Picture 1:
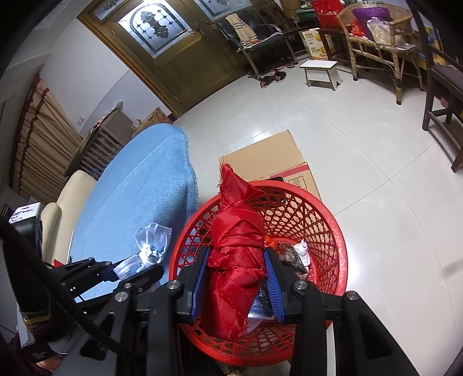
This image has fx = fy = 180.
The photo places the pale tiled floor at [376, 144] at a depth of 690 millimeters.
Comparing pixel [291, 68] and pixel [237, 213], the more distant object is pixel [291, 68].
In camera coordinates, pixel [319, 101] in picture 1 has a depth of 1061 millimeters.
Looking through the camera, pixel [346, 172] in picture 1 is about 737 millimeters away.
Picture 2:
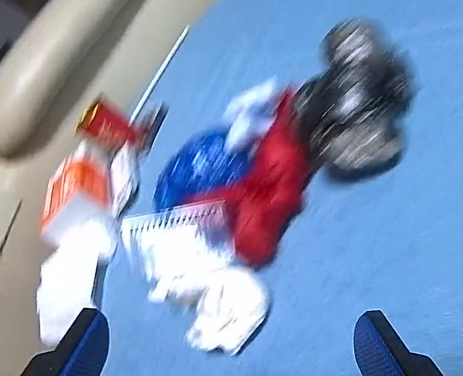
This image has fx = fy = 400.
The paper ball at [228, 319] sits 235 millimeters from the camera.
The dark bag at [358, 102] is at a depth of 243 millimeters.
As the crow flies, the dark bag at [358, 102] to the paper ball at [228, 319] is 159 millimeters.
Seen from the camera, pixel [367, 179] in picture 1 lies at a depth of 657 millimeters.
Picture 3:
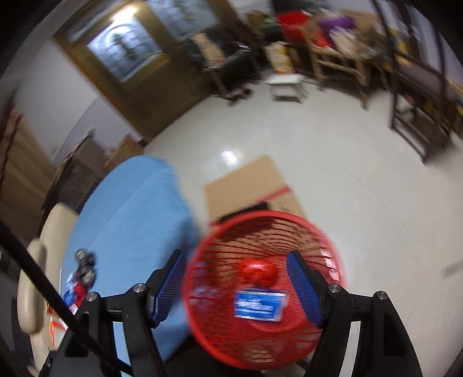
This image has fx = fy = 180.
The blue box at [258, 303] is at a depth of 289 millimeters.
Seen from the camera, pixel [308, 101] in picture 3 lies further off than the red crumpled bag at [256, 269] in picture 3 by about 911 millimeters.
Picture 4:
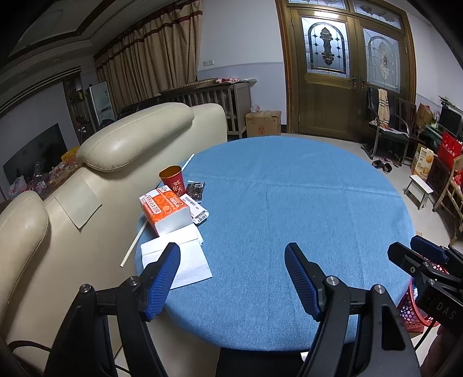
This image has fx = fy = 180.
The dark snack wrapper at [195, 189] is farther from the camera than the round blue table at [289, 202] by 77 millimeters.
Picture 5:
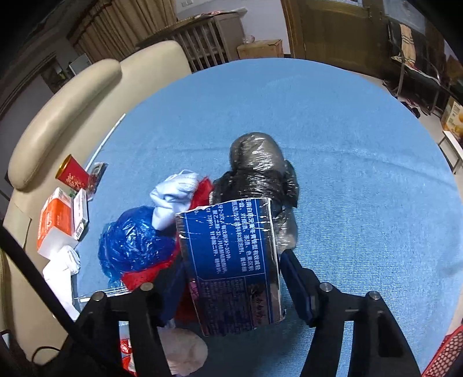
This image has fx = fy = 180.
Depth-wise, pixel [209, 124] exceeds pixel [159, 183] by 38 millimeters.
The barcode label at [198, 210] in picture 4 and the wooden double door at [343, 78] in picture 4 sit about 2704 millimeters from each other.
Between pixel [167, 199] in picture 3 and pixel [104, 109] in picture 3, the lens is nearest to pixel [167, 199] in picture 3.
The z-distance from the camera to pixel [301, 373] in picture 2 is 201 millimeters.
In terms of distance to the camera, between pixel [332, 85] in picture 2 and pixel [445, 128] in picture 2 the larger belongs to pixel [332, 85] in picture 2.
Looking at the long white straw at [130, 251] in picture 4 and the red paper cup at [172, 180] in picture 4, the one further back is the red paper cup.
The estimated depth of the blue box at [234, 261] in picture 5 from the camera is 98 millimeters.
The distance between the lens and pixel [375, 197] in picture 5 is 146 millimeters.
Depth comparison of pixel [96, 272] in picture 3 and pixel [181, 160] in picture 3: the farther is pixel [181, 160] in picture 3.
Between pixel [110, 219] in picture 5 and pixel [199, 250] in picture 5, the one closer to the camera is pixel [199, 250] in picture 5.
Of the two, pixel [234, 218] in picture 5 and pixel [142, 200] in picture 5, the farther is pixel [142, 200] in picture 5.
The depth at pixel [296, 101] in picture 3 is 1292 millimeters.
